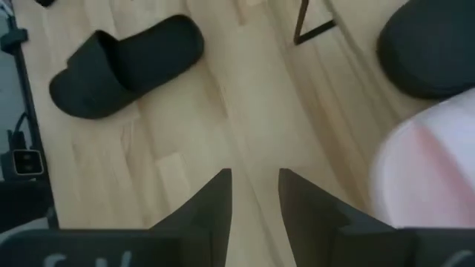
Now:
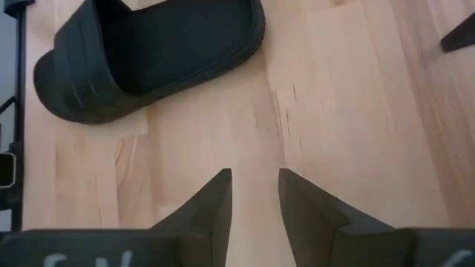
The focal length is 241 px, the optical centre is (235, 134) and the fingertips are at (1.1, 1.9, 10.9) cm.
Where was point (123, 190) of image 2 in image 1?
[130, 158]
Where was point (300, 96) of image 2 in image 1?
[230, 79]
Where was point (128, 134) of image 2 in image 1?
[126, 121]
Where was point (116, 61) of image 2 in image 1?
[115, 71]
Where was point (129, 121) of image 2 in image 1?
[125, 112]
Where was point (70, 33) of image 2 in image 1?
[82, 56]
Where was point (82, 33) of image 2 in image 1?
[91, 55]
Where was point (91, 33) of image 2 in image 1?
[99, 55]
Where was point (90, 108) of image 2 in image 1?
[102, 104]
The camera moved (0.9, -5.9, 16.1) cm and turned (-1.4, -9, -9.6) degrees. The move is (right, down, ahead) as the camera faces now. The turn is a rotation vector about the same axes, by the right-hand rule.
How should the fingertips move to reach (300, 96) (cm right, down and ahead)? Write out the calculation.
Same point in image 1: (230, 79)
Lens distortion: small
With the camera's turn undone = (230, 79) rotated by (1.4, 9, 9.6) degrees = (278, 75)
Disparity in x = 278 − 300 = -22 px
Pixels from centre = 278 − 235 = 43 px
Depth = (focal length × move right − pixels from centre × move ahead) ÷ disparity = (241 × 0.9 − 43 × 16.1) ÷ (-22) = (216.9 − 692.3) ÷ (-22) = -475.4 ÷ (-22) = 21.6 cm
Right of the camera = (x − centre x) × depth ÷ focal length = (300 − 235) × 21.6 ÷ 241 = 5.8 cm
Down from the camera = (y − centre y) × depth ÷ focal length = (96 − 134) × 21.6 ÷ 241 = -3.4 cm
Offset = (right, down, depth) − fingertips = (5.8, -3.4, 21.6) − (1.1, 1.9, 10.9) = (4.7, -5.3, 10.7) cm
Between the fingers? no
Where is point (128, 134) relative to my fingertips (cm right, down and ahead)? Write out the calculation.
Same point in image 1: (126, 121)
Lens distortion: small
With the camera's turn undone = (126, 121) rotated by (1.4, 9, 9.6) degrees = (172, 102)
Disparity in x = 172 − 128 = 44 px
Pixels from centre = 172 − 235 = -63 px
Depth = (focal length × move right − pixels from centre × move ahead) ÷ disparity = (241 × 0.9 − (-63) × 16.1) ÷ 44 = (216.9 − (-1014.3)) ÷ 44 = 1231.2 ÷ 44 = 28.0 cm
Right of the camera = (x − centre x) × depth ÷ focal length = (128 − 235) × 28.0 ÷ 241 = -12.4 cm
Down from the camera = (y − centre y) × depth ÷ focal length = (134 − 134) × 28.0 ÷ 241 = 0.0 cm
Offset = (right, down, depth) − fingertips = (-12.4, 0.0, 28.0) − (1.1, 1.9, 10.9) = (-13.5, -1.9, 17.1) cm
Between the fingers? no
